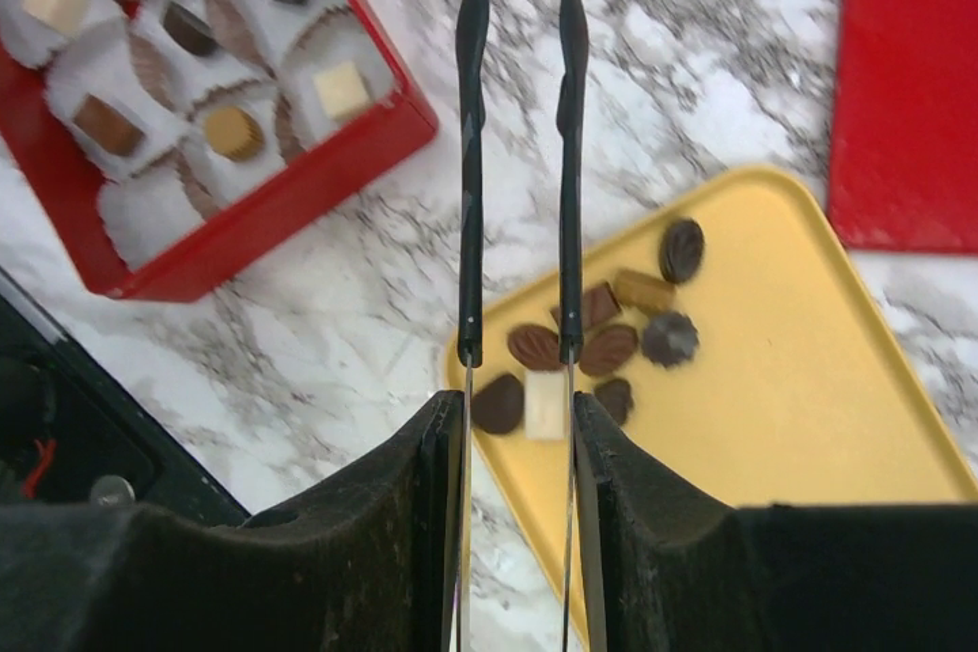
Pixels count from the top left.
Asked which side of the brown chocolate at (610, 347) the cream-white square chocolate at (338, 82) is on, which answer would be a lie, right or left? right
To help someone find the cream-white square chocolate at (338, 82), should I tell them to look left of the dark oval chocolate at (682, 243) in the image? yes
Scanning the gripper left-to-right across the camera view, does it line up with the brown chocolate at (610, 347) after or before crossing where it is now? after
